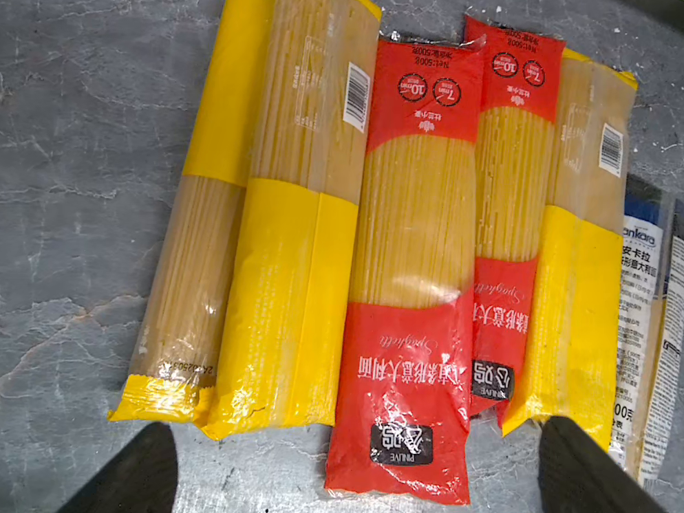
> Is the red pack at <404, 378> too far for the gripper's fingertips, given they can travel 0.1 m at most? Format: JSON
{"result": true}
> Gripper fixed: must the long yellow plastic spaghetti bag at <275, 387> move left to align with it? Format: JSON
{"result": false}
